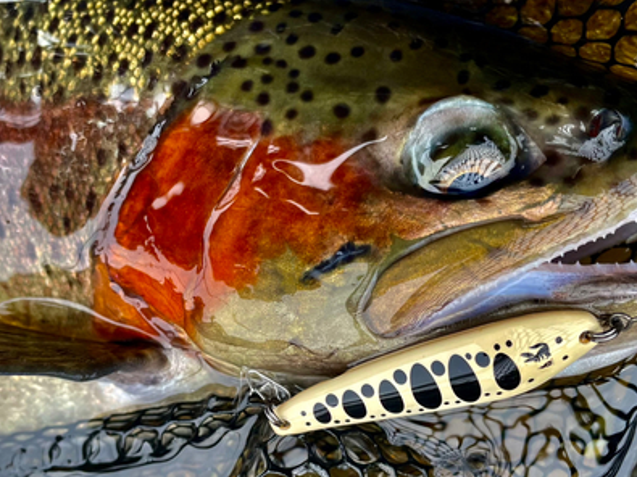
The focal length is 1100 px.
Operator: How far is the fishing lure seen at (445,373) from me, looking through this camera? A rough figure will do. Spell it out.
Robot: twenty-one centimetres
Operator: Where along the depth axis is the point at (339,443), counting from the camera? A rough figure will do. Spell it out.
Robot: twenty-four centimetres
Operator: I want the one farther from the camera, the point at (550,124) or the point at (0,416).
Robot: the point at (0,416)
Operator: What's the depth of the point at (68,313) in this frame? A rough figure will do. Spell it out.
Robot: twenty-six centimetres
